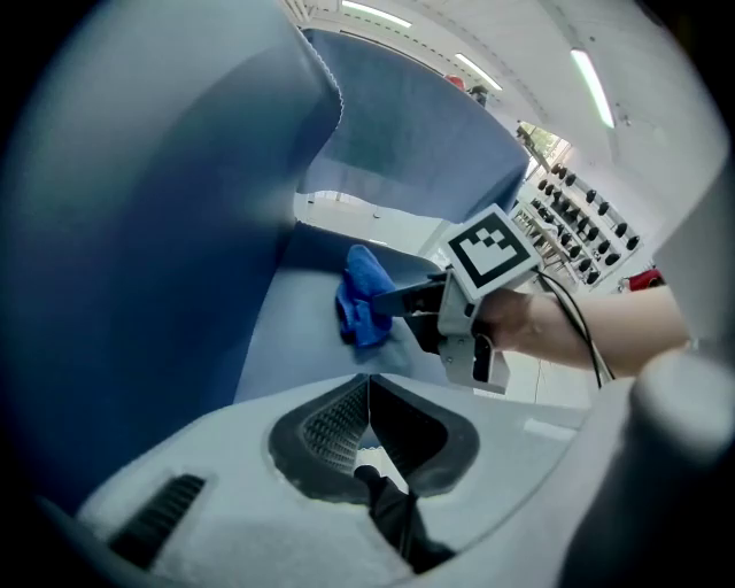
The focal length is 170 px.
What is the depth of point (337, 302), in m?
0.268
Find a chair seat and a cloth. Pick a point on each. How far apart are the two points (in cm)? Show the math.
Chair seat: at (296, 346), depth: about 21.2 cm
Cloth: at (365, 278), depth: about 24.0 cm
Gap in the image plane: about 12.7 cm
Depth gap = 24.0 - 21.2 = 2.8 cm
Distance = sqrt(gap in the image plane^2 + depth gap^2) = sqrt(12.7^2 + 2.8^2) = 13.0 cm
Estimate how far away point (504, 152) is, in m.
0.296
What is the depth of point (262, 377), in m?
0.175
